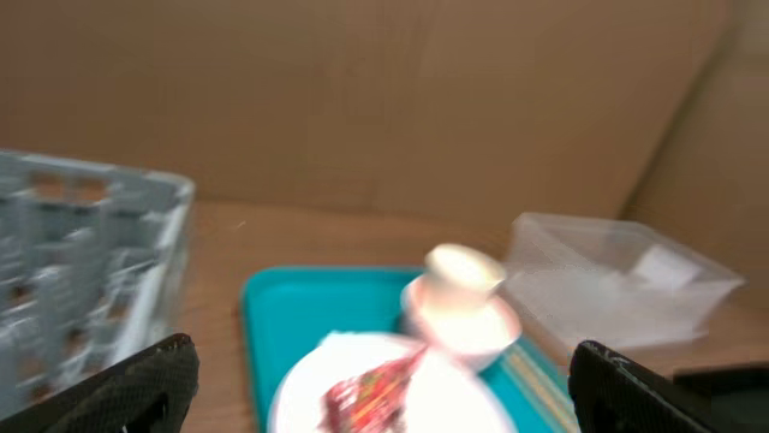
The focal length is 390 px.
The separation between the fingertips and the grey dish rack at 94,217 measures 39.2 centimeters.
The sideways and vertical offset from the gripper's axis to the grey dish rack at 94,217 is 27.9 centimeters left and 9.0 centimeters down.
